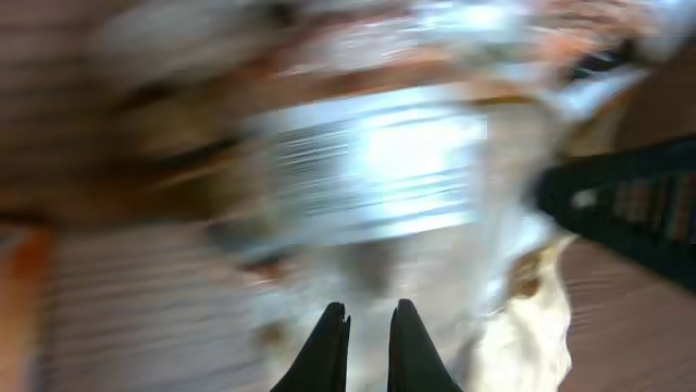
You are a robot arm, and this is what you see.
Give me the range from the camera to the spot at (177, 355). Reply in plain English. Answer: Looking through the camera, the spot at (177, 355) is about 4.7 in away.
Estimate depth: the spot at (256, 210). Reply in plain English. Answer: The spot at (256, 210) lies at roughly 4.5 in from the camera.
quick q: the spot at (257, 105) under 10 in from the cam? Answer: Yes.
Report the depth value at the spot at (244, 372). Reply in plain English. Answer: The spot at (244, 372) is at a depth of 5.2 in.
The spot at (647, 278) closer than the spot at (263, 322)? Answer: No.
